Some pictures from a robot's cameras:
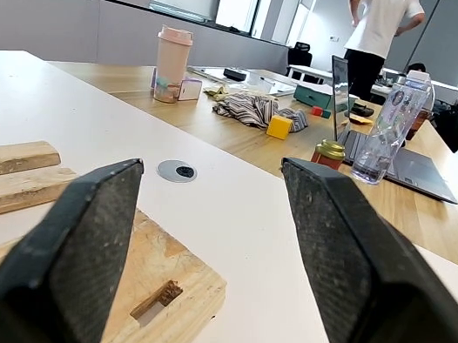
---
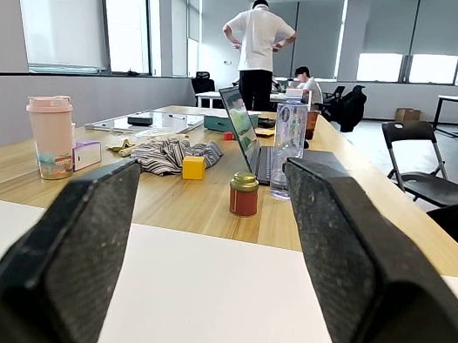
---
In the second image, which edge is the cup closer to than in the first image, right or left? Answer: left
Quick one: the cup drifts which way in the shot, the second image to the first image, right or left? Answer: right
